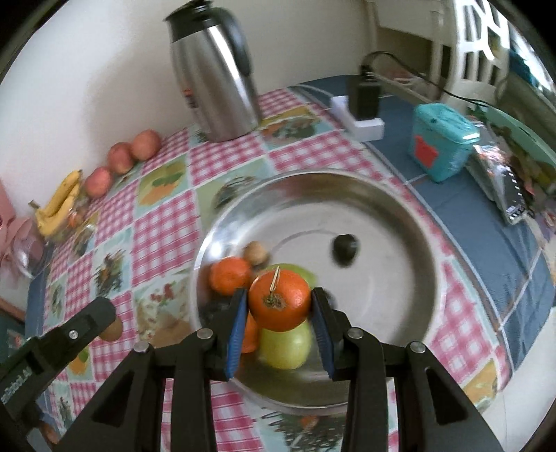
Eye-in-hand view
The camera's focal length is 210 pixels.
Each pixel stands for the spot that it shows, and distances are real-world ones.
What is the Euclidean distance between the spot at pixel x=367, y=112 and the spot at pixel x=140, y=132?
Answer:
49.0 cm
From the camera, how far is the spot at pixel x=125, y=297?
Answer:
23.4 cm
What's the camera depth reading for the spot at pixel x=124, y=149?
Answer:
36.7 cm
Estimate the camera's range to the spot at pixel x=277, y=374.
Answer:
15.8 cm
